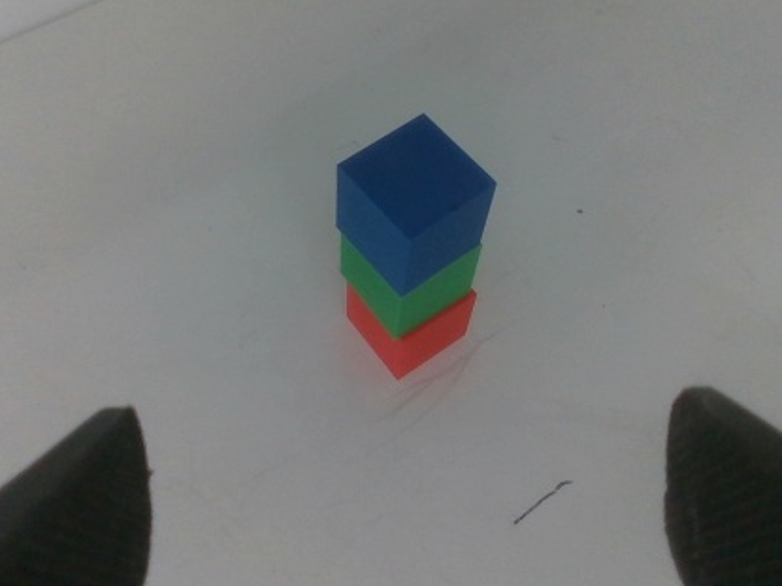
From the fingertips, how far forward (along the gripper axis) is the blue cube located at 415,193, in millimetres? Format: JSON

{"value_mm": 252}

